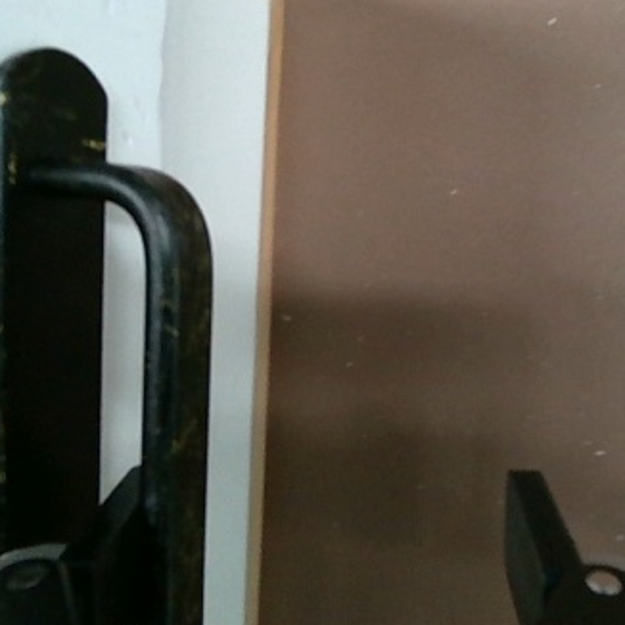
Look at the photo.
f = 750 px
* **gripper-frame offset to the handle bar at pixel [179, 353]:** 2.4 centimeters left; 4.7 centimeters up; 3.5 centimeters back.
